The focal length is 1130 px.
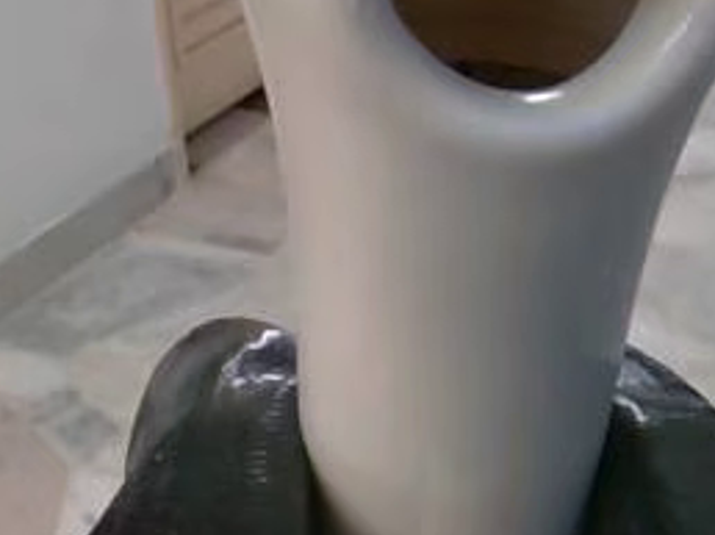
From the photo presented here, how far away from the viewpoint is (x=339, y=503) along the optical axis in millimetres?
73

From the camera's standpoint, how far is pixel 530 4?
7.2cm

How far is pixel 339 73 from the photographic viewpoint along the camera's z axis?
2.28 inches

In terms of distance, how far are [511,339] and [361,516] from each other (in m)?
0.02

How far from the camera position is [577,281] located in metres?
0.06

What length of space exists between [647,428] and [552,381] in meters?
0.01

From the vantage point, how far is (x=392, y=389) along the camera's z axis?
2.60 inches

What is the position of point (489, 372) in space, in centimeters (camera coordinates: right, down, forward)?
(0.8, 0.6, 6.4)

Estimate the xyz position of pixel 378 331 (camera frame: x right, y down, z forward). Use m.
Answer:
(0.001, 0.004, 0.064)

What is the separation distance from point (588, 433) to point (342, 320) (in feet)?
0.06

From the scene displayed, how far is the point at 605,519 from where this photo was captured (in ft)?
0.25

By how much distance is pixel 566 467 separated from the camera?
71mm

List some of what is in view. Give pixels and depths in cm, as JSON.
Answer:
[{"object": "broom handle", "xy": [472, 195], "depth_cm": 5.9}]

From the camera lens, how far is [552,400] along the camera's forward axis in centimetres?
6.7
